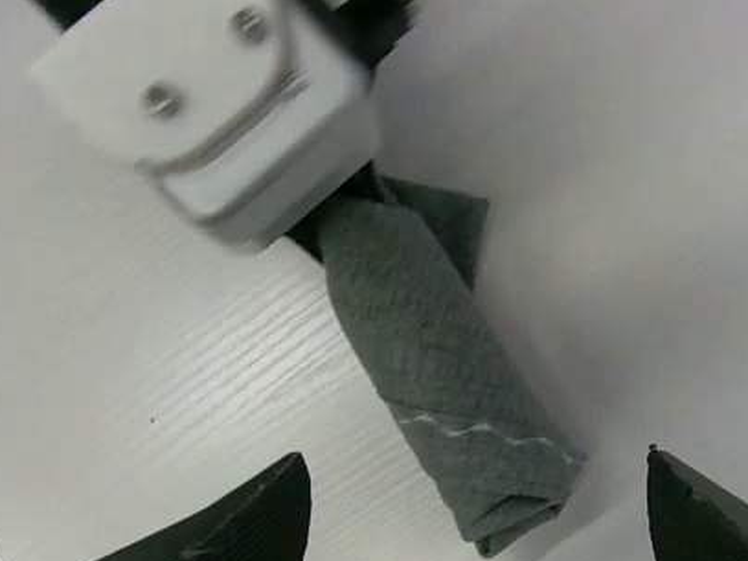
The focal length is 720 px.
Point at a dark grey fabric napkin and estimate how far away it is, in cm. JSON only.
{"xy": [399, 258], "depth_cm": 26.0}
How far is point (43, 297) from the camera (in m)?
0.32
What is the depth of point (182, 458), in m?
0.31
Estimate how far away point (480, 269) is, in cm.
30.3
